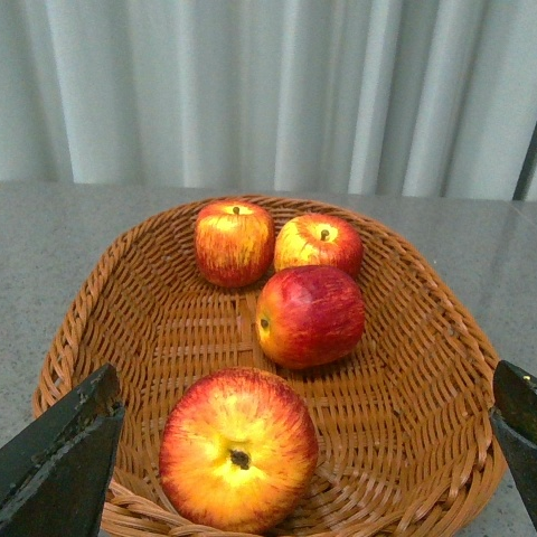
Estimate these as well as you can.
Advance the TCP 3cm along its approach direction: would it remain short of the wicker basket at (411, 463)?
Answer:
yes
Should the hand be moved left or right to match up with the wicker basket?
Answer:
right
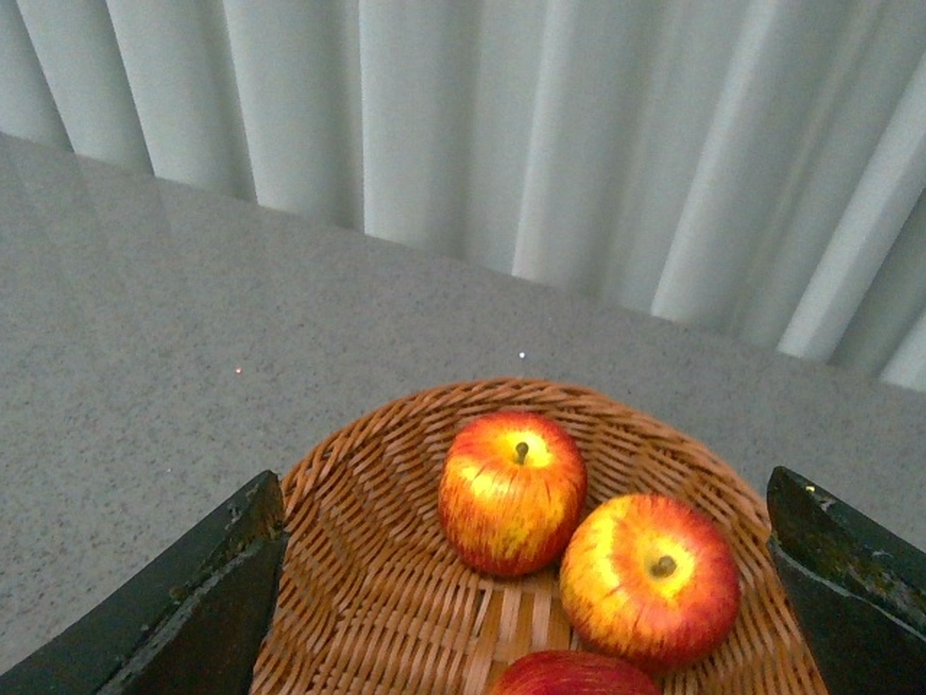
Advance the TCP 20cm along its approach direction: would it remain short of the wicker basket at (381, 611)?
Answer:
no
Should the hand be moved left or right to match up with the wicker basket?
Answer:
left
